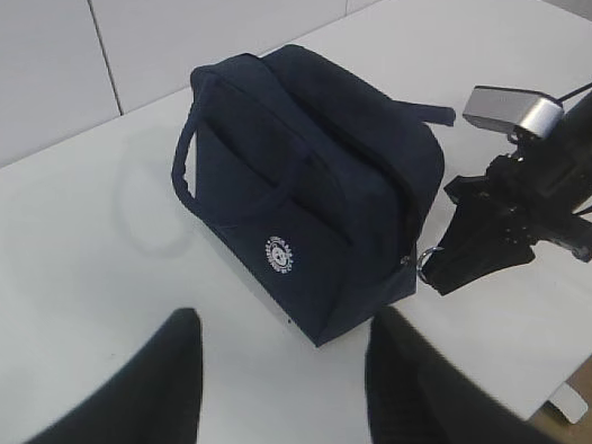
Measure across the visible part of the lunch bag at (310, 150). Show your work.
Actual size: about 22.1 cm
Endpoints: (274, 300), (332, 62)
Apparent size = sqrt((332 - 274)^2 + (300 - 62)^2) = 245 px
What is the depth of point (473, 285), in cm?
54.2
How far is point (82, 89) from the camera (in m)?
0.670
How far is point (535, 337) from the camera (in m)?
0.504
